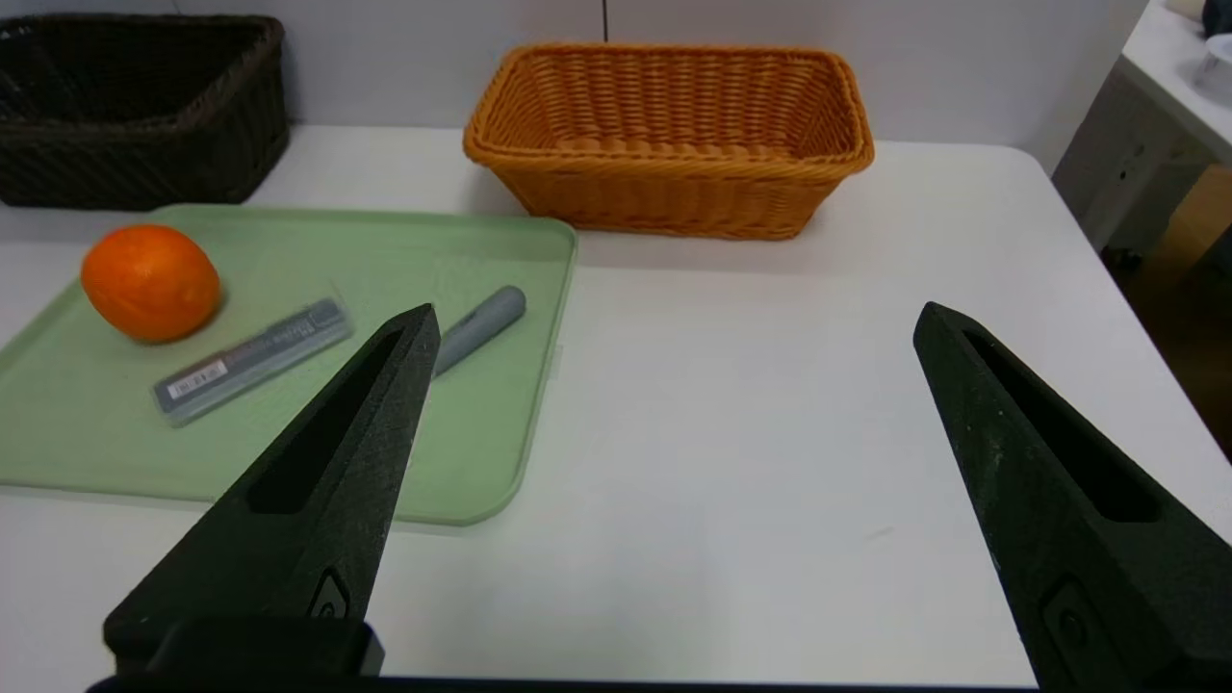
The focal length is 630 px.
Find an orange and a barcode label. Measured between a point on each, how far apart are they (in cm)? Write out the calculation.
Orange: pixel (151, 285), depth ~ 40.2 cm
Barcode label: pixel (216, 369), depth ~ 40.4 cm
Gap across the image ~ 6.8 cm
Depth gap = 40.4 - 40.2 = 0.2 cm
Total distance = sqrt(gap across the image**2 + depth gap**2) = sqrt(6.8**2 + 0.2**2) = 6.8 cm
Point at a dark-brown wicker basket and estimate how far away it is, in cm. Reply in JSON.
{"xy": [91, 109], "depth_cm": 63.7}
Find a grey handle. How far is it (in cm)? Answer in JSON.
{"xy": [502, 309], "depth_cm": 42.7}
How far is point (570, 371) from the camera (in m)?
0.416
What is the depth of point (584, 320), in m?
0.448
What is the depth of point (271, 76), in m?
0.564
